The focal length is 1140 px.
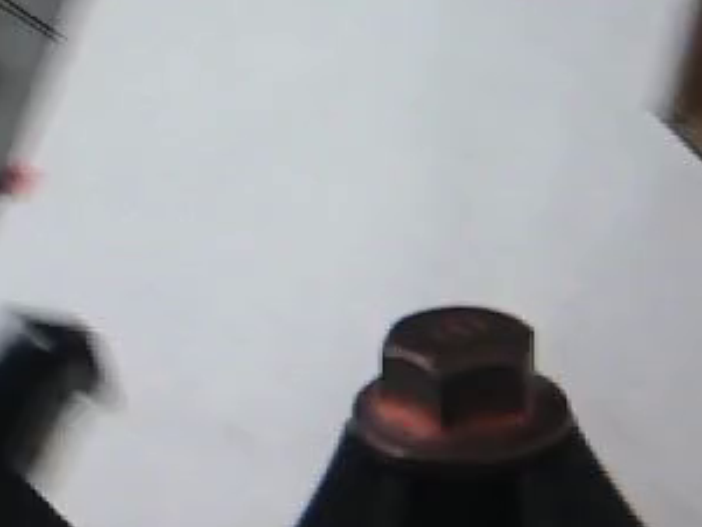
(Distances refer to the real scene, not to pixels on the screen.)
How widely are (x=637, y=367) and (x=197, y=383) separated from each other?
219 millimetres

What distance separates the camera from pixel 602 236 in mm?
387

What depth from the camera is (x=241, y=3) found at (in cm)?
66.3

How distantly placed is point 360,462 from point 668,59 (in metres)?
0.329

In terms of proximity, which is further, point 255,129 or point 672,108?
point 255,129

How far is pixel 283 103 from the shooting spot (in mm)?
573

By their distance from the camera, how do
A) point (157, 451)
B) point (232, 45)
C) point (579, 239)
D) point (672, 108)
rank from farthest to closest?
point (232, 45) > point (157, 451) > point (579, 239) > point (672, 108)

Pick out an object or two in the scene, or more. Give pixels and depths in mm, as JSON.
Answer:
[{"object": "copper bolt", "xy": [460, 367], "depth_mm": 102}]

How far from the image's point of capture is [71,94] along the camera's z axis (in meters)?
0.764

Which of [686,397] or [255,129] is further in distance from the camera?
[255,129]

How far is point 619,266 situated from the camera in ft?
1.237

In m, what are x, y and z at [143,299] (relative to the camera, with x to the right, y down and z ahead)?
(-0.100, 0.017, 0.574)

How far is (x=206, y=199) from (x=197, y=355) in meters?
0.093

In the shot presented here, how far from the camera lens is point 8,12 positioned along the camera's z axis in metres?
3.045

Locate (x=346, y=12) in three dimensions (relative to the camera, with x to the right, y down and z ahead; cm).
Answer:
(-0.3, -12.7, 57.4)

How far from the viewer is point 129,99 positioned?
2.291ft

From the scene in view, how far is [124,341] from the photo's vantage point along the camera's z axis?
567mm

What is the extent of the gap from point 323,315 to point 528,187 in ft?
0.340
